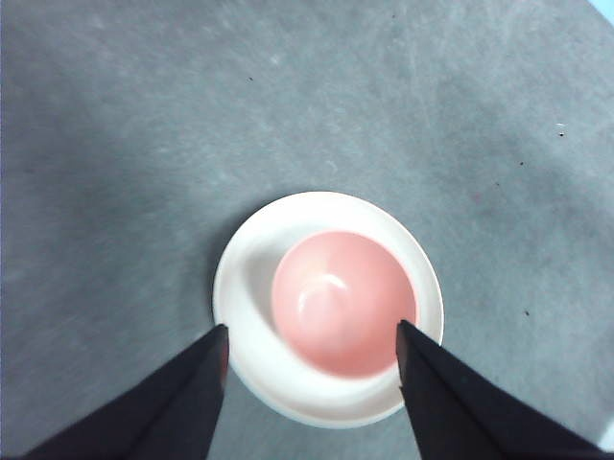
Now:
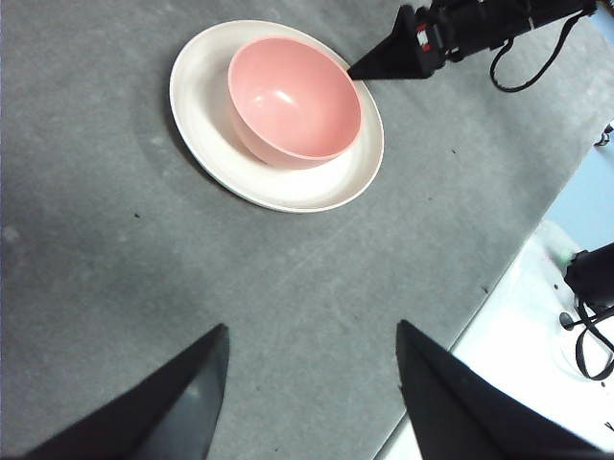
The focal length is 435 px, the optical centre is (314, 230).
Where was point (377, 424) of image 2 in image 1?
out of view
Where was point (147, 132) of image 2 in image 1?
[190, 327]
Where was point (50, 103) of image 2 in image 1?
[98, 304]
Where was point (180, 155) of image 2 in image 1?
hidden
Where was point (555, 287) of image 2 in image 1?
out of view
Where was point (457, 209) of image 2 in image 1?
[527, 391]
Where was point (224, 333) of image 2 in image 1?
on the gripper
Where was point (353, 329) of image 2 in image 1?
out of view
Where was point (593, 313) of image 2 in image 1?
out of view
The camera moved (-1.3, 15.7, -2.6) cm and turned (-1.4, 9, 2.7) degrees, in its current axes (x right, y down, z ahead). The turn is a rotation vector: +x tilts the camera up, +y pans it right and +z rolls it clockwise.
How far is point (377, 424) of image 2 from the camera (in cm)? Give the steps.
Match in image 1: out of view, so can't triangulate
Depth ≈ 34.4 cm
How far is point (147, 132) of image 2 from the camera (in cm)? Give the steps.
Match in image 1: (190, 327)
Lens distortion: small
Corrected for the turn = (190, 327) rotated by (1.4, -9, -2.7) degrees = (118, 329)
Disparity in y = 329 - 132 = 197 px
Pixels from centre = 329 - 230 = 99 px
Depth = (focal length * move down - pixels from centre * move ahead) / disparity = (435 * 15.7 - 99 * (-2.6)) / 197 = (6829.5 - (-257.4)) / 197 = 7086.9 / 197 = 36.0 cm
